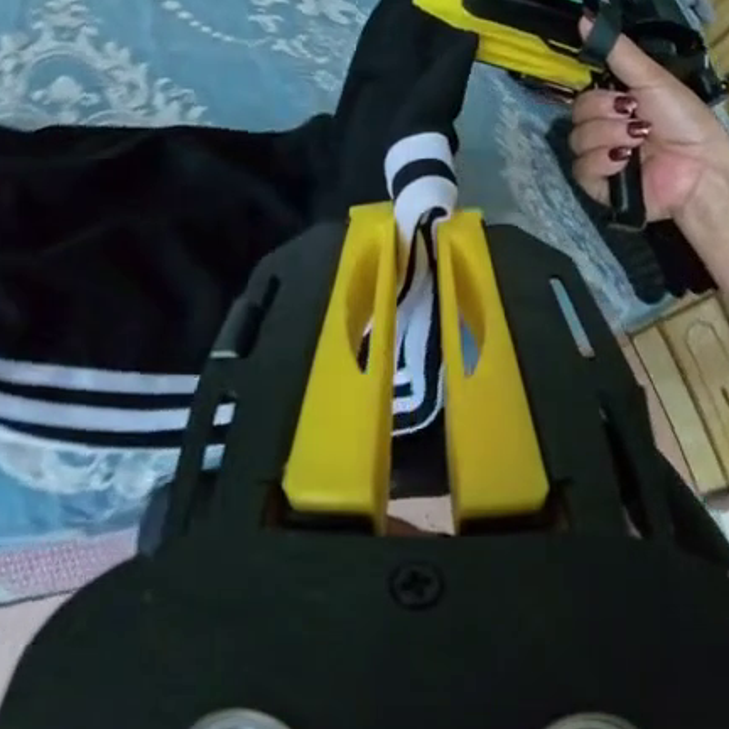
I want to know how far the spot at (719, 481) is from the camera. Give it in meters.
Roughly 1.575 meters.
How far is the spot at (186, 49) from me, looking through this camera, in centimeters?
Roughly 44.6 centimeters.
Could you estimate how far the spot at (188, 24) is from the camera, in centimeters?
Roughly 45.6 centimeters.
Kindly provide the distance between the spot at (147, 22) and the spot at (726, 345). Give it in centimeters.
Roughly 192.6 centimeters.
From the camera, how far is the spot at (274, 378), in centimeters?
Roughly 8.2 centimeters.
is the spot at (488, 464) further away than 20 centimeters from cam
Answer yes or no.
No.
